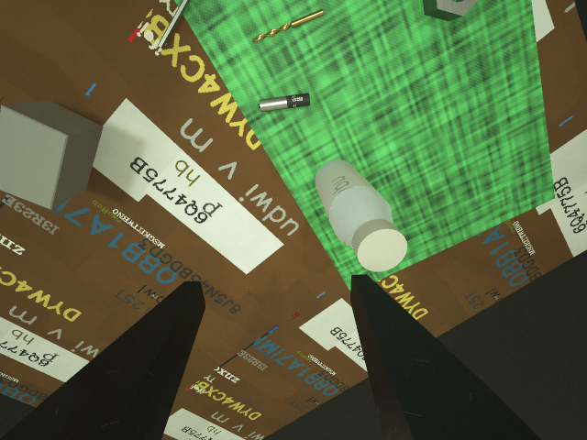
<question>Determine whether the spot at (442,267) is positioned farther from the camera than the block near (46,152).</question>
<answer>Yes.</answer>
<question>How much distance lies between the spot at (543,337) and the block near (46,152), point to point, in mm?</question>
<answer>2269 mm.</answer>
<question>500 mm — is the spot at (214,255) closer than that to the camera?</question>
<answer>Yes.</answer>
<question>Do you think the battery near (284,102) or the bottle near (359,215) is closer to the camera?</question>
<answer>The bottle.</answer>
<question>Need depth of the spot at (495,62) from the camera. (Unit: mm)</question>
<answer>248 mm.</answer>
<question>Distance between the battery near (284,102) and the bottle near (359,215) please
(Unit: mm)</question>
<answer>127 mm.</answer>
<question>What's the camera depth reading for the spot at (29,61), in mm?</question>
<answer>224 mm.</answer>
